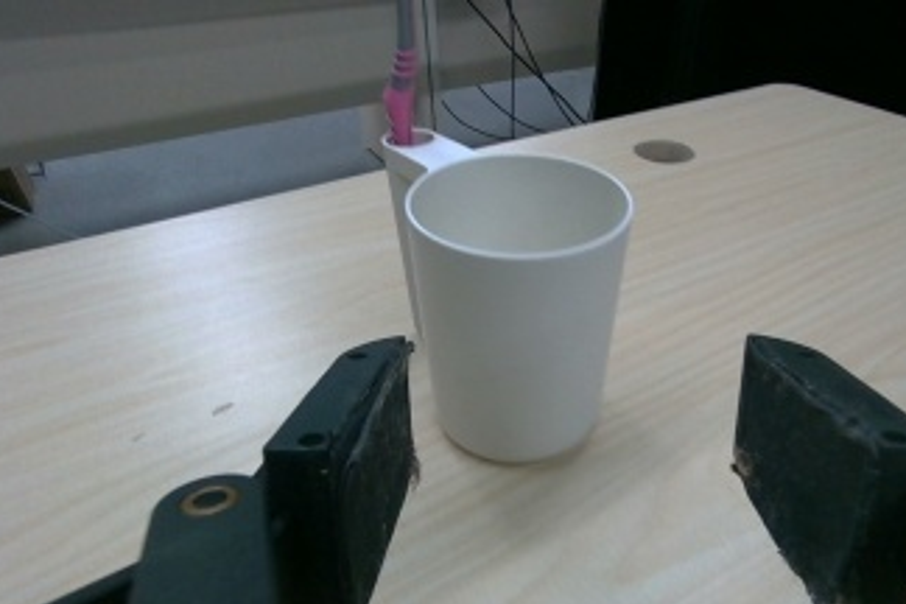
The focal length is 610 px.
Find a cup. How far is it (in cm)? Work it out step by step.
Pixel: (513, 219)
Endpoints: (464, 449), (514, 154)
Apparent size = sqrt((514 - 464)^2 + (449 - 154)^2) = 299 px
Real size: about 11.5 cm
Depth = focal length * real size / apparent size = 610 * 11.5 / 299 = 23.5 cm
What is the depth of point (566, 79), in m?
1.801
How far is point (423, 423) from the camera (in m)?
0.254
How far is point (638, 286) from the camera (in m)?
0.337
